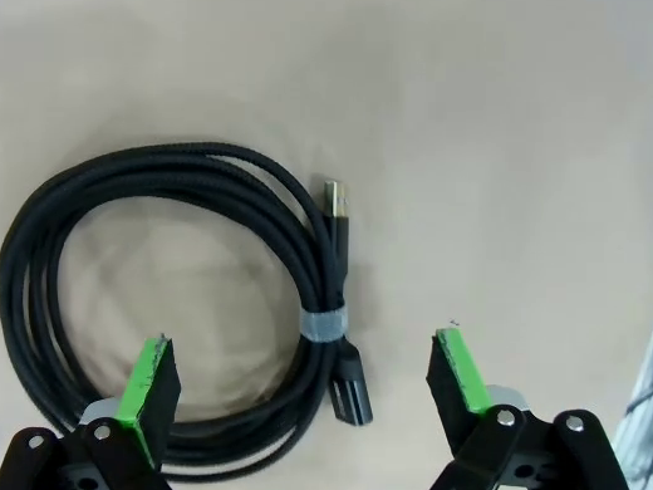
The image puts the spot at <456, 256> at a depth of 18 cm.
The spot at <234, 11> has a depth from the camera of 15 cm.
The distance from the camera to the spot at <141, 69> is 15 cm.
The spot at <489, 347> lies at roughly 20 cm from the camera.
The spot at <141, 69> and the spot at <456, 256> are 14 cm apart.
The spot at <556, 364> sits 21 cm from the camera.
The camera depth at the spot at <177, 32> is 15 cm.
